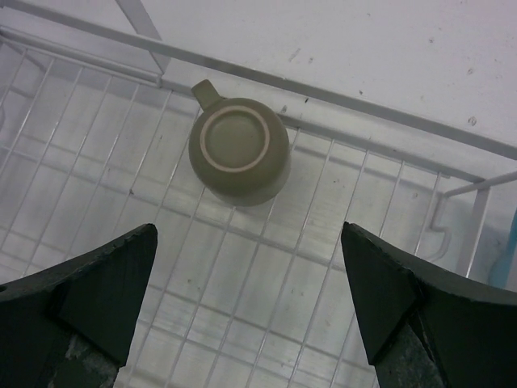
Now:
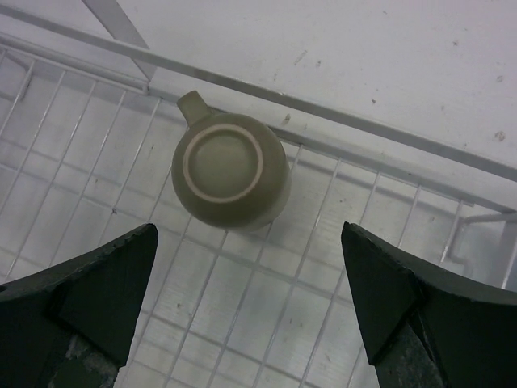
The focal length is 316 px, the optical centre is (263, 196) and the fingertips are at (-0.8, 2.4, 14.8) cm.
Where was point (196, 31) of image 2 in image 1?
[199, 30]
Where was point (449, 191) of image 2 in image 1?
[429, 164]
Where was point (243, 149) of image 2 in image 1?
[252, 127]
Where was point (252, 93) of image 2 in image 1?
[258, 80]
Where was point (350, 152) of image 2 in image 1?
[343, 133]
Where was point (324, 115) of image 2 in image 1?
[321, 97]
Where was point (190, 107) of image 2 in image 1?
[203, 94]
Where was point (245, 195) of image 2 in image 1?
[253, 166]
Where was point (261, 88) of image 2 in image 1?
[267, 74]
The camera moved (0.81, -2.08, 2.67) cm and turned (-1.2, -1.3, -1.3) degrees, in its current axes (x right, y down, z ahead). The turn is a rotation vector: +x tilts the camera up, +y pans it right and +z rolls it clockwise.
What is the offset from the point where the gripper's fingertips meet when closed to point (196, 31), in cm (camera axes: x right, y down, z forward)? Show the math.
In image 1: (199, 30)
Lens distortion: small
Without the rotation = (199, 30) rotated by (1.2, 1.3, 1.3) degrees = (210, 21)
Disparity in x = 210 − 196 = 14 px
Pixels from centre = 210 − 263 = -53 px
Depth = (focal length × move right − pixels from centre × move ahead) / disparity = (316 × 0.81 − (-53) × 2.67) / 14 = (255.96 − (-141.51)) / 14 = 397.47 / 14 = 28.4 cm
Right of the camera ≈ -6.1 cm
Down from the camera ≈ -15.0 cm
From the fingertips = (right, down, depth) − fingertips = (-6.1, -15.0, 28.4) − (-0.8, 2.4, 14.8) = (-5.3, -17.4, 13.6) cm
Between the fingers? no
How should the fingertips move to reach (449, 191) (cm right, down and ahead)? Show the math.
In image 1: (429, 164)
Lens distortion: small
Without the rotation = (429, 164) rotated by (1.2, 1.3, 1.3) degrees = (439, 161)
Disparity in y = 161 − 191 = -30 px
Pixels from centre = 161 − 196 = -35 px
Depth = (focal length × move down − pixels from centre × move ahead) / disparity = (316 × (-2.08) − (-35) × 2.67) / (-30) = (-657.28 − (-93.45)) / (-30) = -563.83 / (-30) = 18.8 cm
Right of the camera = (x − centre x) × depth / focal length = (449 − 263) × 18.8 / 316 = 11.1 cm
Down from the camera = (y − centre y) × depth / focal length = (191 − 196) × 18.8 / 316 = -0.3 cm
From the fingertips = (right, down, depth) − fingertips = (11.1, -0.3, 18.8) − (-0.8, 2.4, 14.8) = (11.9, -2.7, 4.0) cm
Between the fingers? no
